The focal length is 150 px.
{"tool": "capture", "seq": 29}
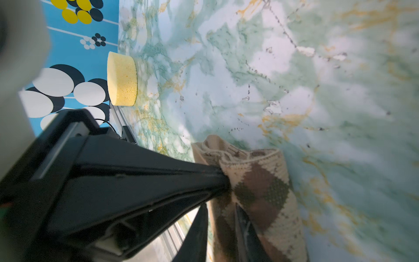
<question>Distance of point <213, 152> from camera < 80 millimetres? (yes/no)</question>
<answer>No.</answer>
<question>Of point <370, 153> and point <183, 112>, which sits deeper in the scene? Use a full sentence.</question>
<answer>Of point <370, 153> and point <183, 112>, the camera is farther from point <183, 112>.</answer>
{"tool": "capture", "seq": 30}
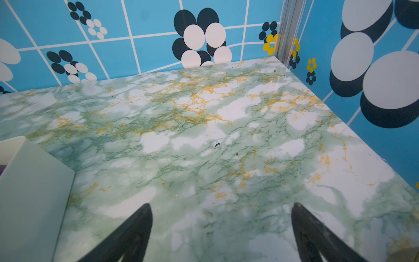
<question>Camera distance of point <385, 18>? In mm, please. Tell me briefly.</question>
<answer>The depth at point <385, 18> is 215 millimetres.</answer>
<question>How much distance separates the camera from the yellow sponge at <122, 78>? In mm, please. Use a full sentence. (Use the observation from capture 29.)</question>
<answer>The yellow sponge at <122, 78> lies at roughly 283 millimetres from the camera.</answer>
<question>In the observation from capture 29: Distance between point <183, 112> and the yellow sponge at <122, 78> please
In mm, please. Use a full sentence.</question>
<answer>Point <183, 112> and the yellow sponge at <122, 78> sit about 189 millimetres from each other.</answer>
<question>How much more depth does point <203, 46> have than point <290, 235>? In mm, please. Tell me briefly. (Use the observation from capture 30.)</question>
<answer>Depth-wise, point <203, 46> exceeds point <290, 235> by 252 millimetres.</answer>
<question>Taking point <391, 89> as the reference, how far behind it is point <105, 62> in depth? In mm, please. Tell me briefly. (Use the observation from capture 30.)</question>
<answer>The extra depth of point <105, 62> over point <391, 89> is 153 millimetres.</answer>
